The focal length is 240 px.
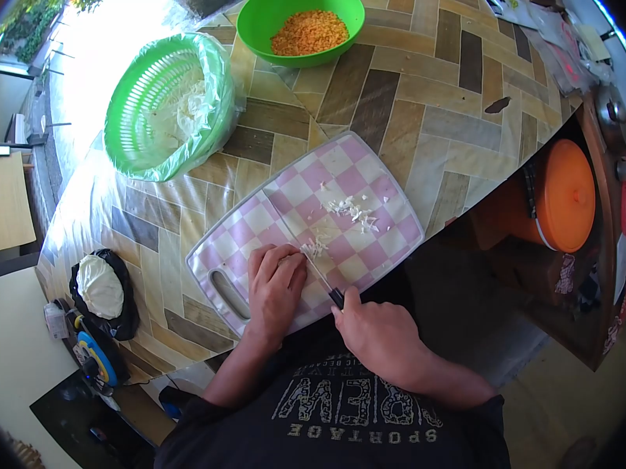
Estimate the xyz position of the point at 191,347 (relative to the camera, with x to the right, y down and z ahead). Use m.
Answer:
(-0.253, 0.239, 0.418)

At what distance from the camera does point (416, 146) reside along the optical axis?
33.7 centimetres

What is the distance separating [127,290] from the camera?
39.8 cm

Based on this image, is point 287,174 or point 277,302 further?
point 287,174

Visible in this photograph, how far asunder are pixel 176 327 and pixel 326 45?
0.59 metres

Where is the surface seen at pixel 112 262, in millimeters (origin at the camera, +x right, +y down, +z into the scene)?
(-434, 65, 386)

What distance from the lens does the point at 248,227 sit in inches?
14.18

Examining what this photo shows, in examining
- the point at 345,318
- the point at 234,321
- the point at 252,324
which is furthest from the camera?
the point at 234,321

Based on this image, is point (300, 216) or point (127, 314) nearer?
point (300, 216)

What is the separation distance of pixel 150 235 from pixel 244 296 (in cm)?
22.6

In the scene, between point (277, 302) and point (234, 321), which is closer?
point (277, 302)

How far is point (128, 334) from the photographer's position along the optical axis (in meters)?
0.41

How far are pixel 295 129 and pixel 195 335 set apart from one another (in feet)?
1.40

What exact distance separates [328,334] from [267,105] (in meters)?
0.39

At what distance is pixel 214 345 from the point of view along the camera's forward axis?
16.14 inches

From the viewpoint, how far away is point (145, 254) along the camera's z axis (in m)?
0.40

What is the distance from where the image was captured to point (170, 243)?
1.283 ft

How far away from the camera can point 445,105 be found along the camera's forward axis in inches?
12.60

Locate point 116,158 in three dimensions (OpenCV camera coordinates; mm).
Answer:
(-288, -110, 251)

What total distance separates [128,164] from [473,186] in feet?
1.78

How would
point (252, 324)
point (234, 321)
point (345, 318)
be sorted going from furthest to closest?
point (234, 321) → point (252, 324) → point (345, 318)

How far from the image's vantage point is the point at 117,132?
265 mm

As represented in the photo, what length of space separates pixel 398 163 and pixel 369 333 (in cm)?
25.0
